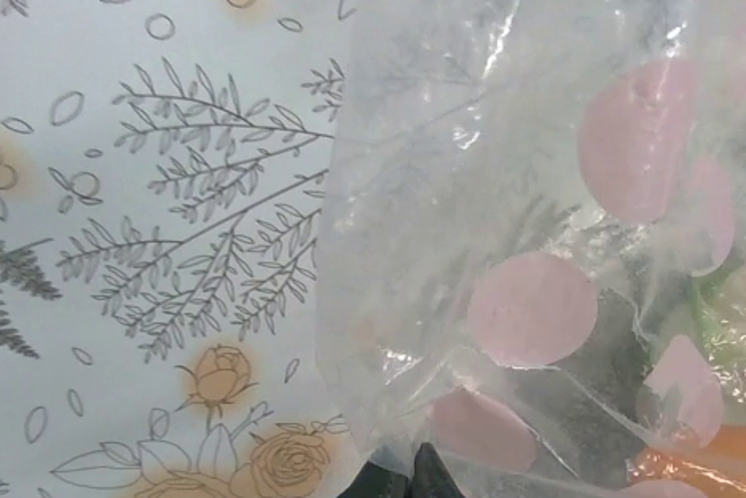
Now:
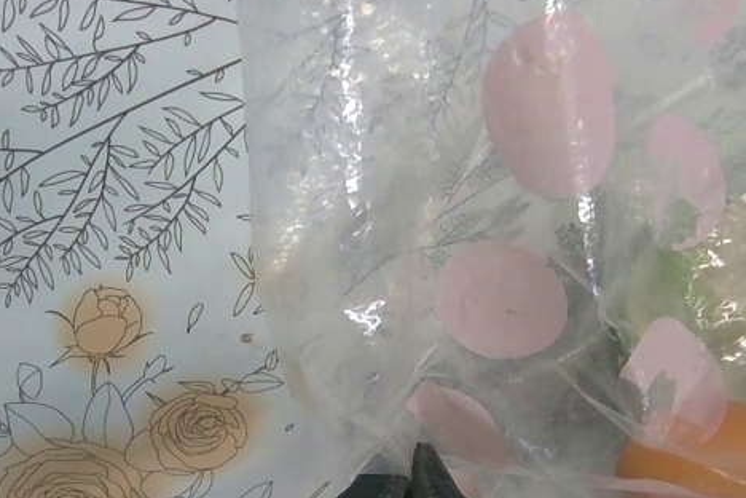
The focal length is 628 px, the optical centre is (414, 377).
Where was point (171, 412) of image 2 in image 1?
[269, 449]
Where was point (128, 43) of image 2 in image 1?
[251, 158]
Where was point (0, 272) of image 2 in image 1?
[143, 335]
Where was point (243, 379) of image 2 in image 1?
[328, 421]
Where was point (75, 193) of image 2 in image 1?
[204, 273]
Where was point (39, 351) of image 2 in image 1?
[167, 399]
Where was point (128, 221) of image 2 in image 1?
[243, 293]
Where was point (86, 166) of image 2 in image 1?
[214, 252]
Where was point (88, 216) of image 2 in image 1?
[213, 290]
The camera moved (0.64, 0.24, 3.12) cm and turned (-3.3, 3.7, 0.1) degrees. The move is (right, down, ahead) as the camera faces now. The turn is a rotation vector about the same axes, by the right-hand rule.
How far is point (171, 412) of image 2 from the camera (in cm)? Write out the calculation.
Match in image 1: (269, 449)
Lens distortion: small
Without the rotation = (269, 449) rotated by (3.3, -3.7, -0.1) degrees = (227, 414)
Parallax in x = 227 − 171 = 56 px
Pixels from centre = 227 − 414 = -187 px
Depth = (focal length × move right − pixels from centre × move ahead) ÷ parallax = (628 × 0.64 − (-187) × 3.12) ÷ 56 = (401.92 − (-583.44)) ÷ 56 = 985.36 ÷ 56 = 17.6 cm
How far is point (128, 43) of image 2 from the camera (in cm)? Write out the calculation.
Match in image 1: (251, 158)
Lens distortion: small
Without the rotation = (251, 158) rotated by (3.3, -3.7, -0.1) degrees = (202, 112)
Parallax in x = 202 − 128 = 74 px
Pixels from centre = 202 − 414 = -212 px
Depth = (focal length × move right − pixels from centre × move ahead) ÷ parallax = (628 × 0.64 − (-212) × 3.12) ÷ 74 = (401.92 − (-661.44)) ÷ 74 = 1063.36 ÷ 74 = 14.4 cm
